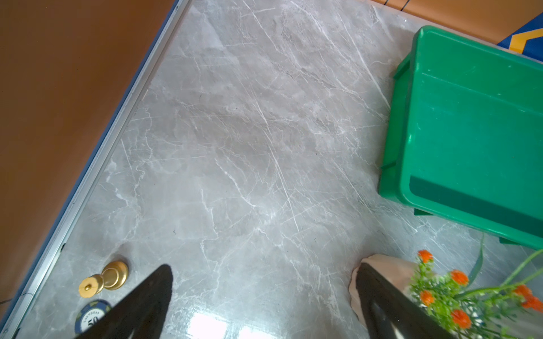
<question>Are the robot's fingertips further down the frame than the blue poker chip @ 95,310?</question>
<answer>No</answer>
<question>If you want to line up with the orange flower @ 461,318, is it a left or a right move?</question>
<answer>Right</answer>
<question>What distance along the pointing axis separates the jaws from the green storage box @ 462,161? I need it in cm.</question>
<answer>About 20.3 cm</answer>
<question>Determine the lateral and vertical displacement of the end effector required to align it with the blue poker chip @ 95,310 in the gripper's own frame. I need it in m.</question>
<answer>0.195 m to the left / 0.147 m down</answer>
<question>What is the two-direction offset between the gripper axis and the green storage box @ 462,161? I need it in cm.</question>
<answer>30.4 cm to the right / 3.8 cm down</answer>
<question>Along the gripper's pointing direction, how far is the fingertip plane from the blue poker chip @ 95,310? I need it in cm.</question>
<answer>About 6.2 cm</answer>
